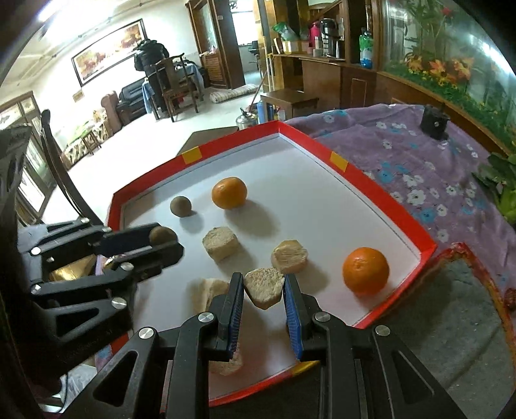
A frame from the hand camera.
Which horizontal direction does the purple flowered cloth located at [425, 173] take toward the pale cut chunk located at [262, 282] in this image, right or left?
left
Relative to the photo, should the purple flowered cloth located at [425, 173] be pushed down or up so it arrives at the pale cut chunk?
down
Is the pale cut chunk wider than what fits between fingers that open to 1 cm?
yes
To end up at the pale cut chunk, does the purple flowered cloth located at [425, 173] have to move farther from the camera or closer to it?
closer
